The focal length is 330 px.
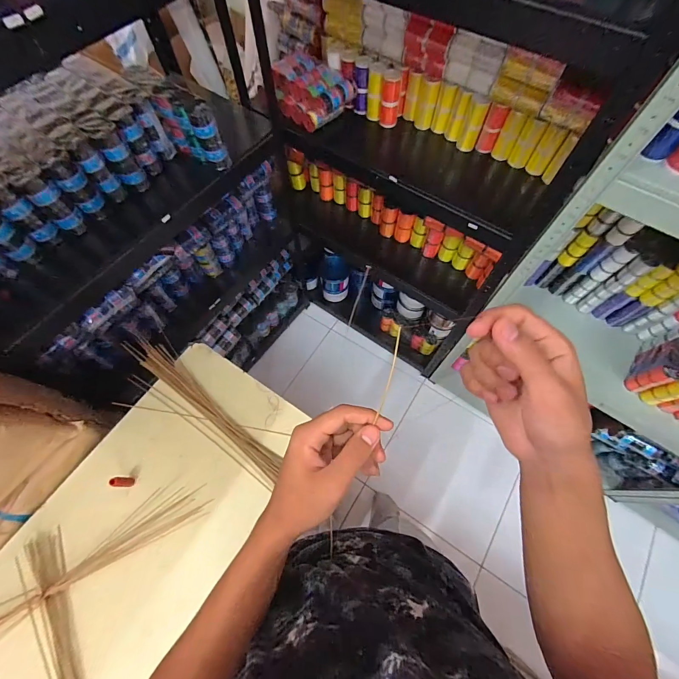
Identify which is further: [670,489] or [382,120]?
[670,489]

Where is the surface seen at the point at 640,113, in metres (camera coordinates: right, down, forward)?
(0.399, -0.299, 0.436)

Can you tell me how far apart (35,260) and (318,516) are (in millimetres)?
773

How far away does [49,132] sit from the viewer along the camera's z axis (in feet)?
2.095

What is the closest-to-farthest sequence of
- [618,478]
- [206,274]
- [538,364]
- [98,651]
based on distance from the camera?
[538,364] < [98,651] < [206,274] < [618,478]

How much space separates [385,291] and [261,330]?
0.581 meters

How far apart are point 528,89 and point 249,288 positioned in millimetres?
952

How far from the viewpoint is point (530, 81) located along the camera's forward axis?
63.7 cm

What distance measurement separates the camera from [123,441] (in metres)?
0.696

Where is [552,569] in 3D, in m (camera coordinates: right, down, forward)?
(0.185, 0.200, 0.287)

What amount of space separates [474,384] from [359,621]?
226 mm

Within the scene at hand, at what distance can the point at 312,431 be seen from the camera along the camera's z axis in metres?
0.302

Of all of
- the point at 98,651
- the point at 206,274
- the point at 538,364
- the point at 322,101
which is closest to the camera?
the point at 538,364

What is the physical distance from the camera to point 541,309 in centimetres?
106.6

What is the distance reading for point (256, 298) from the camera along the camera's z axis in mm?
1267

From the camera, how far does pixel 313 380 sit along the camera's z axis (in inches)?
61.78

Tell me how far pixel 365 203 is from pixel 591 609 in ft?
3.576

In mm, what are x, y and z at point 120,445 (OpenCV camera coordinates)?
(-459, 223, 692)

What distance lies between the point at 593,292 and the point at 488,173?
45.9 centimetres

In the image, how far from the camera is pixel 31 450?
0.568 m

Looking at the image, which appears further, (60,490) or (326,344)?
(326,344)

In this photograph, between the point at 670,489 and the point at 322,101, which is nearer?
the point at 322,101

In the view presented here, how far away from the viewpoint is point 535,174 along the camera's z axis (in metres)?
0.753
